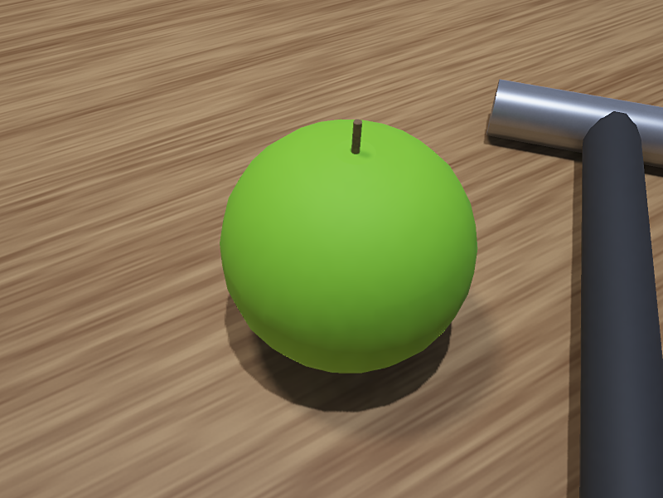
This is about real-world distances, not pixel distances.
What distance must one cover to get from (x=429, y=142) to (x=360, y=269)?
160 millimetres

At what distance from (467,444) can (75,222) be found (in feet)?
0.581

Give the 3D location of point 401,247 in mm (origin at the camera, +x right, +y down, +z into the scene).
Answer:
(19, 0, 178)

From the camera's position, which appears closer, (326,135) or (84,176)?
(326,135)

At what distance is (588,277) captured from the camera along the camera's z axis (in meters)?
0.238

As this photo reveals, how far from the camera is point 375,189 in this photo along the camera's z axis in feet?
0.594

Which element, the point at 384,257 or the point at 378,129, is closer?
the point at 384,257

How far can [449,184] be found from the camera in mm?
195

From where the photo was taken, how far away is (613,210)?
253 mm

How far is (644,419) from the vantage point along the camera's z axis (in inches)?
7.46

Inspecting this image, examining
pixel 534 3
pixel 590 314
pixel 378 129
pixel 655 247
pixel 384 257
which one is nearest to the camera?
pixel 384 257

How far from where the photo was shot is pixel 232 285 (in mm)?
200

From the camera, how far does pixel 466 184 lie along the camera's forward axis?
30.0 centimetres

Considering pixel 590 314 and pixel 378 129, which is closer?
pixel 378 129

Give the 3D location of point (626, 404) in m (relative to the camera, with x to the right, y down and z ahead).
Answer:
(0.086, 0.045, 0.193)

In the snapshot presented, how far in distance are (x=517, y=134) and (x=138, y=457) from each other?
217 mm

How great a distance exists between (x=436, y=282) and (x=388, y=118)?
0.167 m

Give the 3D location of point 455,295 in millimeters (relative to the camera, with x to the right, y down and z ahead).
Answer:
(36, 13, 194)

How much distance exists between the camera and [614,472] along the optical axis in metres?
0.180

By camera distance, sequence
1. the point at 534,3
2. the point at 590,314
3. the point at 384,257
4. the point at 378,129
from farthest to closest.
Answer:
the point at 534,3 > the point at 590,314 > the point at 378,129 > the point at 384,257

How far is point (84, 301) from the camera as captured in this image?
0.801ft

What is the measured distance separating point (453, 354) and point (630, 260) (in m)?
0.071

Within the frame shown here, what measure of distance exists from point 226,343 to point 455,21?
10.69 inches
